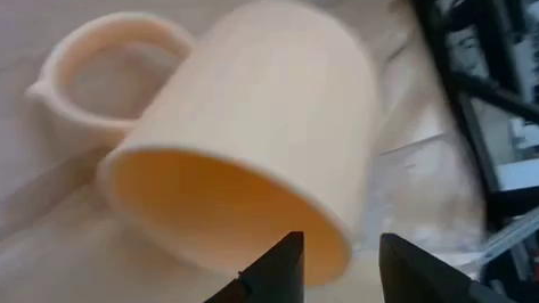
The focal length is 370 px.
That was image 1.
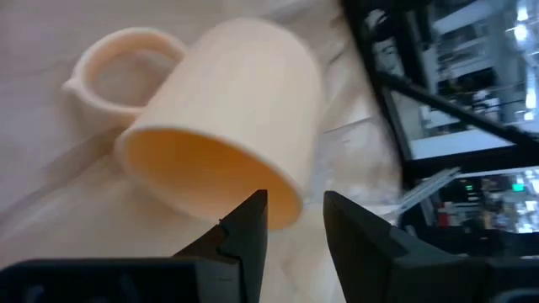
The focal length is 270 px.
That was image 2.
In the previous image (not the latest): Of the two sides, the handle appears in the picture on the left.
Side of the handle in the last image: left.
